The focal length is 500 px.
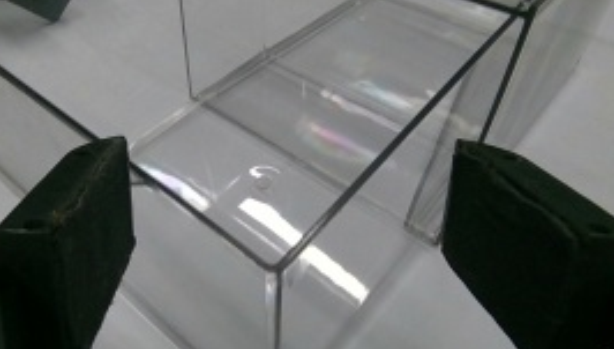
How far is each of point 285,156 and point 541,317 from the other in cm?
18.7

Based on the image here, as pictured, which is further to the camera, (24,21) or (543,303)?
(24,21)

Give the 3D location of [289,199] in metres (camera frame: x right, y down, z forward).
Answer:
(-0.009, 0.012, 0.238)

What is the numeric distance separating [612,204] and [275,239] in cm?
16.0

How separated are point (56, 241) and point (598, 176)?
0.269 metres

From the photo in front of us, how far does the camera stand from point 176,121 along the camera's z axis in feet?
0.882

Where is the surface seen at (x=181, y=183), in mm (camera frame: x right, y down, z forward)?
(-61, 5, 239)

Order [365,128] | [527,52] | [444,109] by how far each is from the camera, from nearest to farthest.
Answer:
1. [444,109]
2. [527,52]
3. [365,128]

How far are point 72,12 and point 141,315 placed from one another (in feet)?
0.433

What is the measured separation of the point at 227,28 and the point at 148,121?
66 mm

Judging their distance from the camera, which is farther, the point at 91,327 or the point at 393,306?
the point at 393,306

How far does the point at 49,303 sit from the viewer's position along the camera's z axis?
0.213 ft

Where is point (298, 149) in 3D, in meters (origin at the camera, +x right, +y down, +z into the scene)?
(-0.005, -0.013, 0.261)

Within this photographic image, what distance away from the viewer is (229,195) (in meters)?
0.236

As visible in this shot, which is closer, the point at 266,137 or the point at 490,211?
the point at 490,211

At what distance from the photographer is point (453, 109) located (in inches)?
5.88

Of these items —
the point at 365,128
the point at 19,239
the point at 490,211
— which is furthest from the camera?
the point at 365,128

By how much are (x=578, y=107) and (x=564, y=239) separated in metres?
0.262

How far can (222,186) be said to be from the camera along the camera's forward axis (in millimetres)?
239

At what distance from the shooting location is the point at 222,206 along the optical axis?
231 millimetres

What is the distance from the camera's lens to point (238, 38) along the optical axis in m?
0.259

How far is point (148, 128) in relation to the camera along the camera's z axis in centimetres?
26.3

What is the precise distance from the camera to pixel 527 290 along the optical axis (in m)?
0.081
